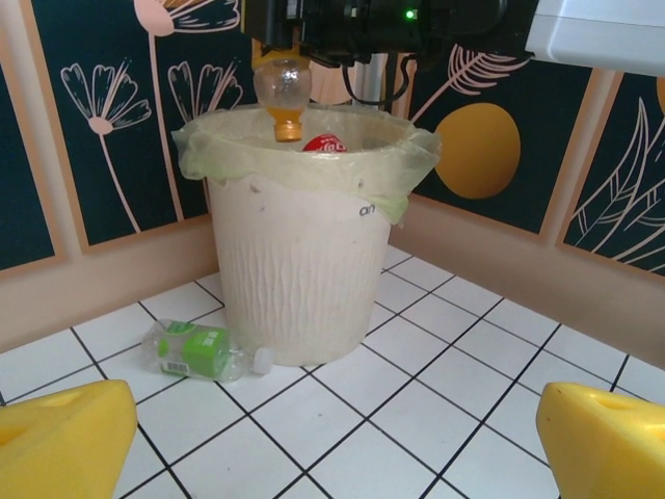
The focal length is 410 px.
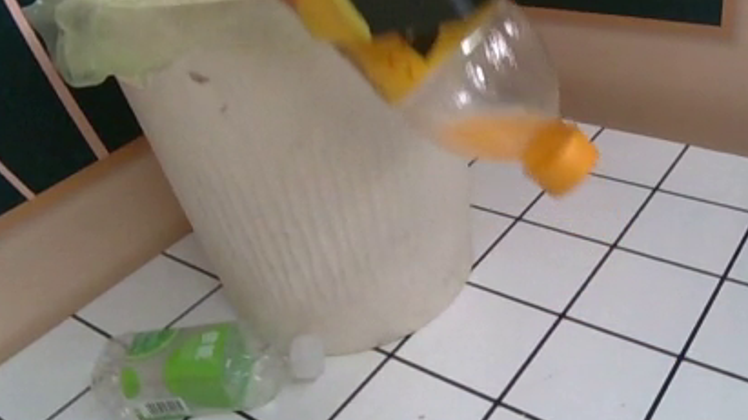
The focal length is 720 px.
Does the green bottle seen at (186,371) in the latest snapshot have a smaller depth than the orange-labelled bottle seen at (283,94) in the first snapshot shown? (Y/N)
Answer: N
